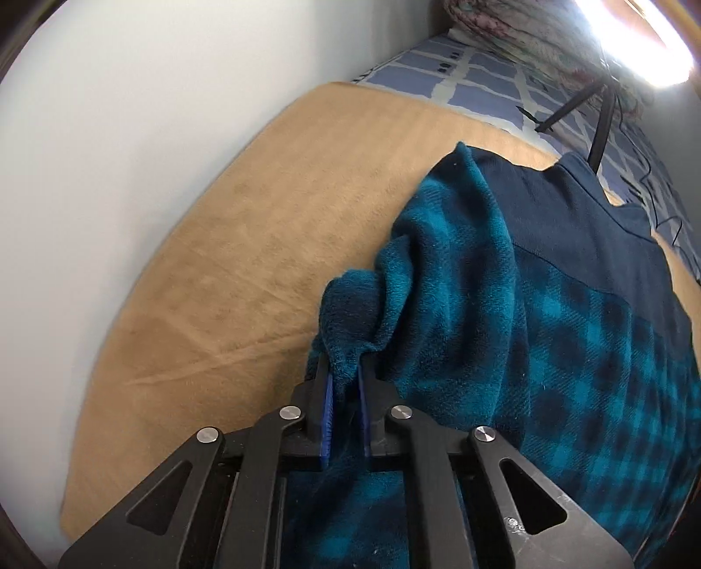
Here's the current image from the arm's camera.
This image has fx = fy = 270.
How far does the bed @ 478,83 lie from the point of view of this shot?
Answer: 36.1 cm.
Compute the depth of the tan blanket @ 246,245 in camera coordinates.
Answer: 20.9 cm.
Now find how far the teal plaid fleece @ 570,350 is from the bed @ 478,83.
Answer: 50.3 cm.
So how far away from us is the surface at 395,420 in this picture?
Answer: 7.2 cm.
